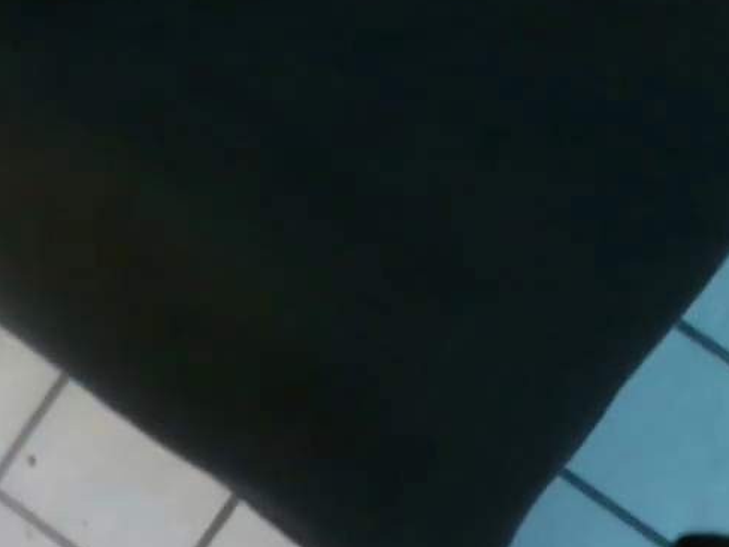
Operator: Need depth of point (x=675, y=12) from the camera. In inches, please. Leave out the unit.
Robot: 10.1
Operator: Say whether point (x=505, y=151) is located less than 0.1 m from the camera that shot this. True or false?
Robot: False.
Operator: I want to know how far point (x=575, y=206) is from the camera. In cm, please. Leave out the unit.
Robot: 25.9
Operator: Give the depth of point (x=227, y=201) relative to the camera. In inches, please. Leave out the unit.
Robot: 10.3
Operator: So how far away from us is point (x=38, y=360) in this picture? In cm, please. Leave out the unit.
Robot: 30.3
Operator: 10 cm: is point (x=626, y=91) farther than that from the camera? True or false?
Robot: True.
